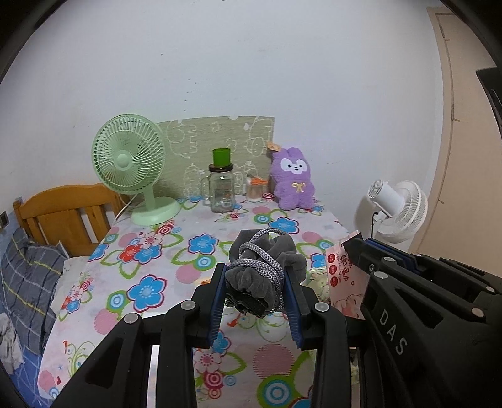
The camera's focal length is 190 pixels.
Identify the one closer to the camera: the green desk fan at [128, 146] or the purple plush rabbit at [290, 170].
the green desk fan
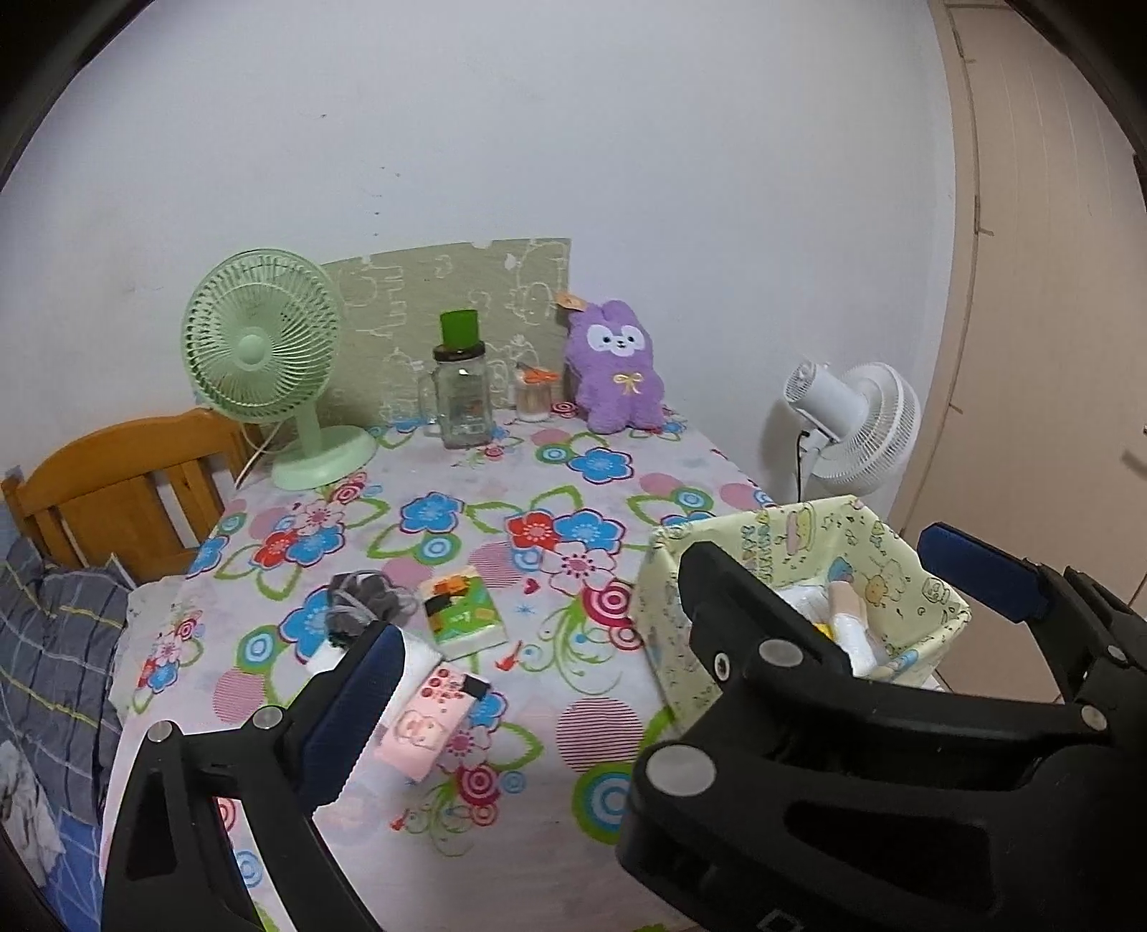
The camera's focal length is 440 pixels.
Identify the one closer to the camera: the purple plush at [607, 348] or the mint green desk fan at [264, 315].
the mint green desk fan
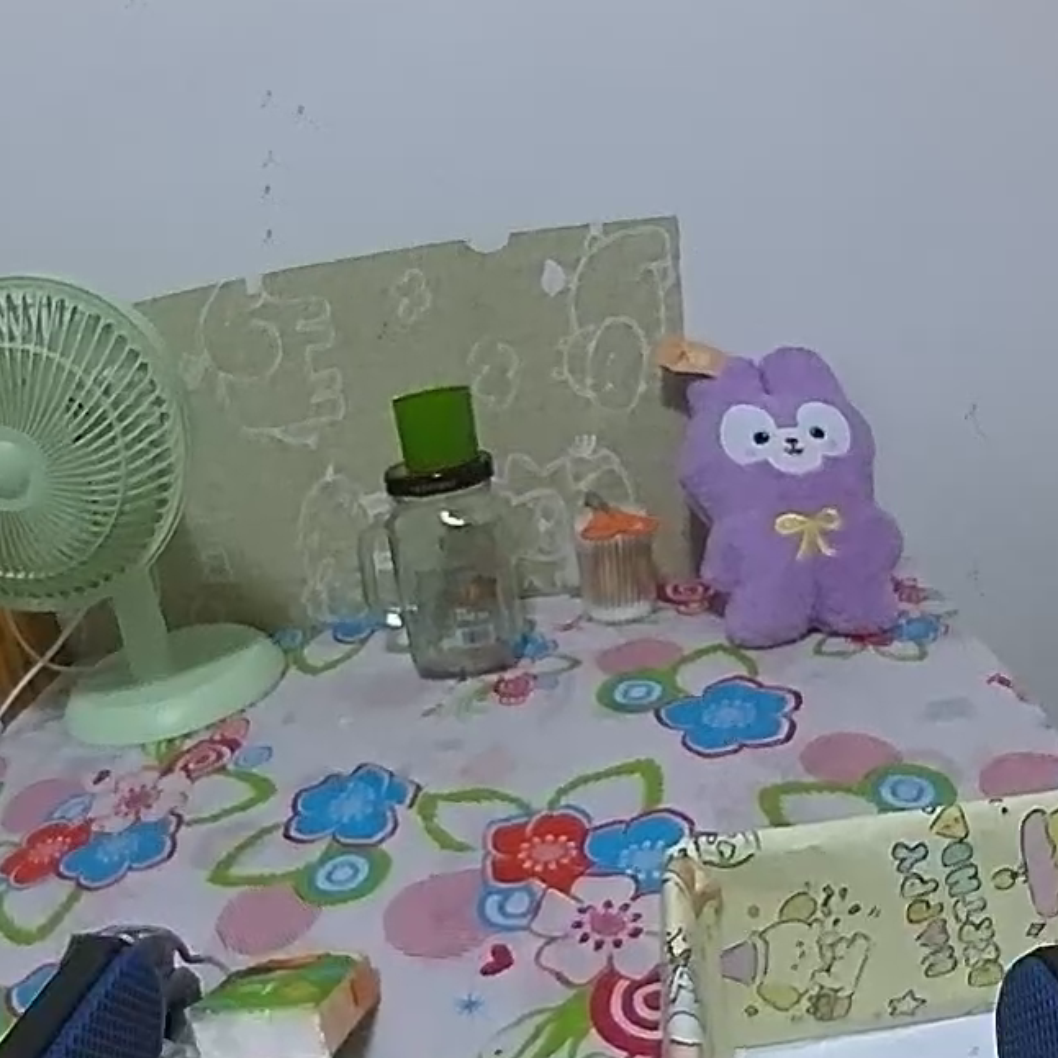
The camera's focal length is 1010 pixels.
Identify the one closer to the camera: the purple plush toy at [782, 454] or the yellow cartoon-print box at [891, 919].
the yellow cartoon-print box
